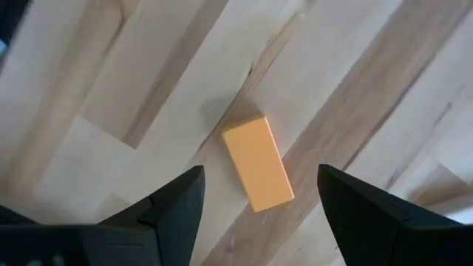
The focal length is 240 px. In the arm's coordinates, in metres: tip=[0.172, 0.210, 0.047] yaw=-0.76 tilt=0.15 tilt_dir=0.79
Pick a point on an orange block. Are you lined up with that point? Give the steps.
Orange block: at (248, 139)
Where the gripper would land: (256, 145)
Error right in the picture ≈ -0.006 m
Error up in the picture ≈ 0.004 m
Picture right, in the arm's axes = (cos(yaw), sin(yaw)) = (cos(-0.76), sin(-0.76)) = (0.725, -0.689)
Picture up, in the arm's axes = (-sin(yaw), cos(yaw)) = (0.689, 0.725)
Move = error right × picture right + error up × picture up = -0.006 × (0.725, -0.689) + 0.004 × (0.689, 0.725) = (-0.002, 0.007) m
Goal = tip + move = (0.172, 0.210) + (-0.002, 0.007) = (0.170, 0.217) m
Length of the move = √((-0.002)² + 0.007²) = 0.007 m
Lined up (within 0.02 m)? 0.007 < 0.02, so yes
